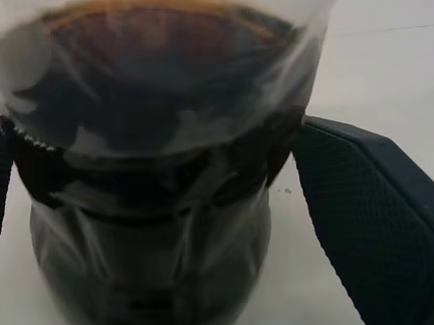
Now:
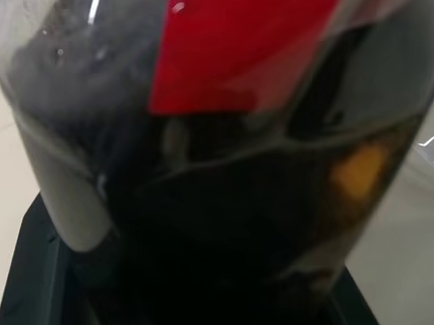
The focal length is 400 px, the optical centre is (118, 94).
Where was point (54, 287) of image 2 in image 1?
on the gripper
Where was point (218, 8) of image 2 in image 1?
out of view
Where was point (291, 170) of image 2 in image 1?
on the gripper
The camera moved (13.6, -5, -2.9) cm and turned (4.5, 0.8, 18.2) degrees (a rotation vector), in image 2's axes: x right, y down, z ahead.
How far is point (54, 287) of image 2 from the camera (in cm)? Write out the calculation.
Same point in image 1: it moves with the camera, so can't triangulate
Depth by eye ≈ 6.0 cm
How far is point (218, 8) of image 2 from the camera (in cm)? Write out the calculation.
Same point in image 1: out of view, so can't triangulate
Depth by eye ≈ 13.0 cm
